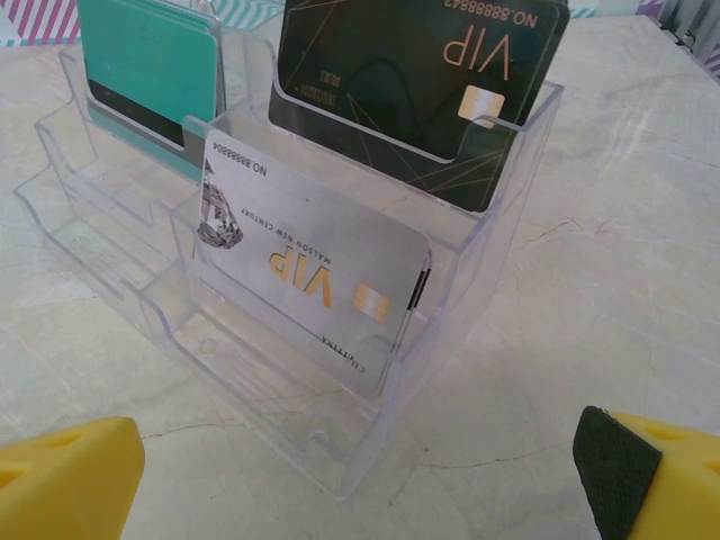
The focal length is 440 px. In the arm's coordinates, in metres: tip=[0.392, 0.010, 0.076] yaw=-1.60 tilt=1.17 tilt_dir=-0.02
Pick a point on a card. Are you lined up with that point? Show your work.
Card: at (339, 270)
Where the gripper would land if it went straight down: (367, 510)
Error right in the picture ≈ -0.007 m
Error up in the picture ≈ 0.052 m
Picture right, in the arm's axes = (cos(yaw), sin(yaw)) = (cos(-1.60), sin(-1.60)) = (-0.029, -1.000)
Picture up, in the arm's axes = (-sin(yaw), cos(yaw)) = (1.000, -0.029)
Move = error right · picture right + error up · picture up = -0.007 · (-0.029, -1.000) + 0.052 · (1.000, -0.029) = (0.052, 0.005) m
New position = tip + move = (0.392, 0.010) + (0.052, 0.005) = (0.444, 0.015) m
Length of the move = √(0.052² + 0.005²) = 0.052 m
Lined up (within 0.02 m)? 0.052 ≥ 0.02, so no
